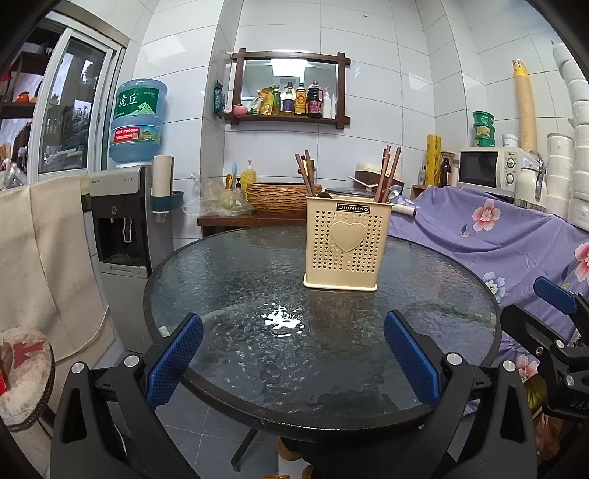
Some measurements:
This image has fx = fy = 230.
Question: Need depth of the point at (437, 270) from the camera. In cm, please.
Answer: approx. 48.2cm

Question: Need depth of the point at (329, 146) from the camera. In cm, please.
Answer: approx. 132.1cm

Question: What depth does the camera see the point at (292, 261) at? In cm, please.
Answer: approx. 51.3cm

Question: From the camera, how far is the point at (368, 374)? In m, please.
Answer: approx. 0.204m

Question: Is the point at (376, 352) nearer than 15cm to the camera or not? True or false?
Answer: false

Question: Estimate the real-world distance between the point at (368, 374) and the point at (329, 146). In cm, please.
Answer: approx. 137.0cm

